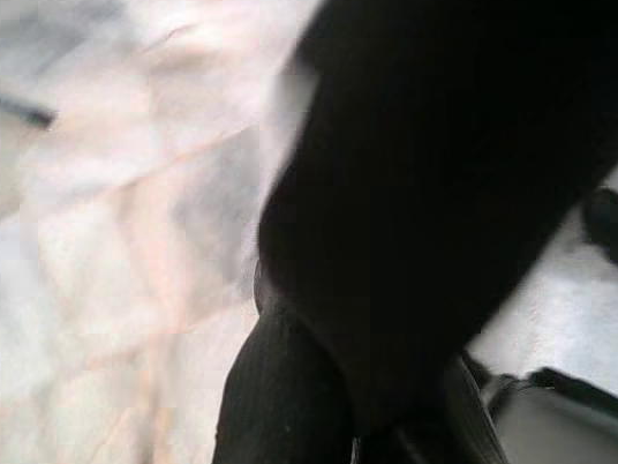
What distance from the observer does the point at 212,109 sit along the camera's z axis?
2.403ft

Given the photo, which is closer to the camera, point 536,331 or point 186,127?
point 536,331

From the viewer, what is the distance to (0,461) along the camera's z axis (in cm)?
72.6

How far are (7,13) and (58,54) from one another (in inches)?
5.22

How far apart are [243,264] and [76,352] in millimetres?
302

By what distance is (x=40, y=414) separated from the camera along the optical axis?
0.72m

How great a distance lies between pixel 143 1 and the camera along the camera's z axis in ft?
2.58

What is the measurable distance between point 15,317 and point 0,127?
1.088 ft

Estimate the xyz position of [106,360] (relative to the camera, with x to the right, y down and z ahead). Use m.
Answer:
(-0.311, 0.197, 0.703)

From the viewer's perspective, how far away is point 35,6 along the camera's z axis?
81.3 cm

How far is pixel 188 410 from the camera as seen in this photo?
672mm

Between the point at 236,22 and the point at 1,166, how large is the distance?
1.549 feet

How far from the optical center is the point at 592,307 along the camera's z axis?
1.994 feet

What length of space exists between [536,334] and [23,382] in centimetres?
77.1

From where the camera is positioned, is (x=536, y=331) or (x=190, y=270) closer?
(x=536, y=331)

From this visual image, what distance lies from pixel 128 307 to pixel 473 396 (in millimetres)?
711

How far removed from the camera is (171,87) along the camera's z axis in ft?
2.48

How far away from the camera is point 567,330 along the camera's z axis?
1.996 feet

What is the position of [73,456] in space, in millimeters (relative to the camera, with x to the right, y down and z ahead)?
(-362, 344, 696)

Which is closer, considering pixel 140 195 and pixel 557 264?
pixel 557 264

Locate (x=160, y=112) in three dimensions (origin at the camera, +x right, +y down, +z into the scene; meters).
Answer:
(-0.240, -0.192, 0.751)
